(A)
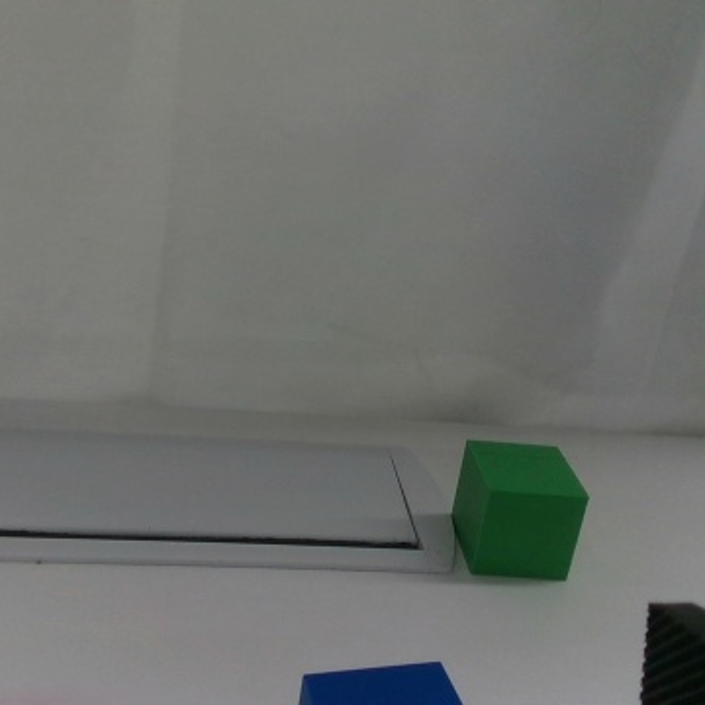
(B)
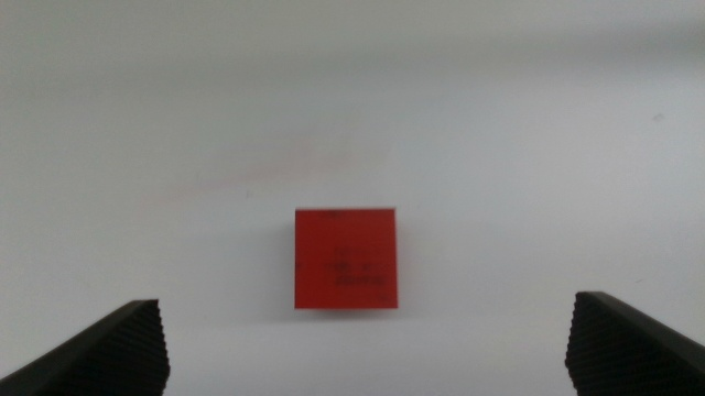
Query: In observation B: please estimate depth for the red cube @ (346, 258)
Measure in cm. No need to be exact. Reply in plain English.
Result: Its depth is about 26 centimeters.
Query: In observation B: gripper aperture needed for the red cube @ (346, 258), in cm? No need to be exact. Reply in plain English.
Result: Close to 5 centimeters.
